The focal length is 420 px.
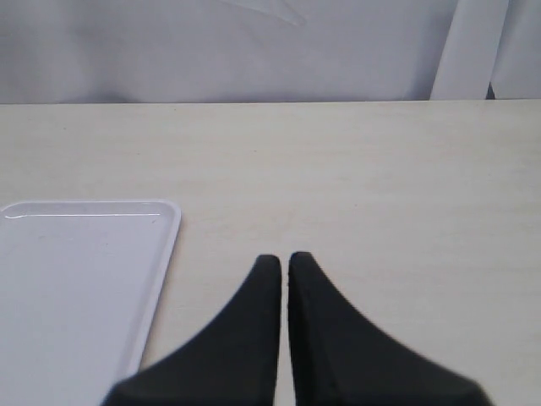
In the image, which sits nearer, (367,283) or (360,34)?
(367,283)

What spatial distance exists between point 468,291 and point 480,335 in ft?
0.146

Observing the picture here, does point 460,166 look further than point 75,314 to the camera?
Yes

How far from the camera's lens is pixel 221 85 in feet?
2.361

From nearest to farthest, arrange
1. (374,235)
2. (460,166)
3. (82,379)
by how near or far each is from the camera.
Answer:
(82,379)
(374,235)
(460,166)

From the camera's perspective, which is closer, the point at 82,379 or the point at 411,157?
the point at 82,379

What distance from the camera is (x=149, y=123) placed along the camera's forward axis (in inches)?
25.26

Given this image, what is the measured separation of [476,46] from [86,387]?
690 mm

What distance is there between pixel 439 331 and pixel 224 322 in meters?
0.298

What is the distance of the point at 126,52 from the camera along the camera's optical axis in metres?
0.686

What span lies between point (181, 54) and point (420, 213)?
1.510ft

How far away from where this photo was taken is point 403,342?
319 millimetres

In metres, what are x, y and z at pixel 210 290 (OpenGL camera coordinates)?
(-0.052, -0.090, -0.361)

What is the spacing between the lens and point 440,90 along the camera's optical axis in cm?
70.7

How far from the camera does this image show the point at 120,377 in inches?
11.73

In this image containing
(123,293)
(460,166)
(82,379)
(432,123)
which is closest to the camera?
(82,379)

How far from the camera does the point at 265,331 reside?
7.5 cm

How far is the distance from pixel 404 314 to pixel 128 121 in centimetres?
49.3

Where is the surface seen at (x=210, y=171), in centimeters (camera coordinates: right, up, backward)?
(-7.4, 1.9, -52.6)

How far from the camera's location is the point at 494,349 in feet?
1.031

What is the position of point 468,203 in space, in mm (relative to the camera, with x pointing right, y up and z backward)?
(221, -19, -467)

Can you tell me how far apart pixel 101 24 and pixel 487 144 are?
0.604 meters

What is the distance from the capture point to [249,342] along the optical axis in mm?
70
